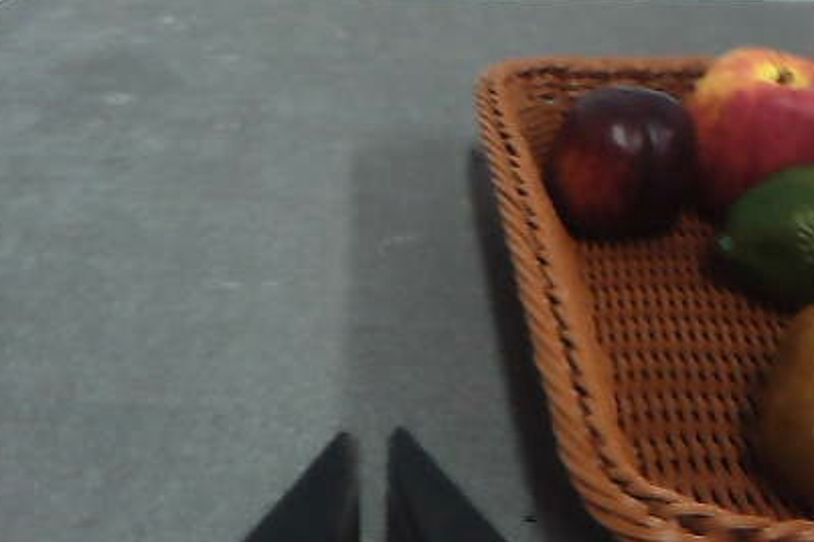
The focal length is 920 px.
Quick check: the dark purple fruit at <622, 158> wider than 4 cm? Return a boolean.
True
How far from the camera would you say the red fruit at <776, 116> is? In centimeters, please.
That's 37.6 cm.
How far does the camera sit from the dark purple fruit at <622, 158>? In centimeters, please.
Around 37.7 cm.
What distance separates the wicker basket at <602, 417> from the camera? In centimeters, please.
24.0 cm from the camera.
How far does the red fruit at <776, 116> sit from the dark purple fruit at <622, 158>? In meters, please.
My estimate is 0.064 m.
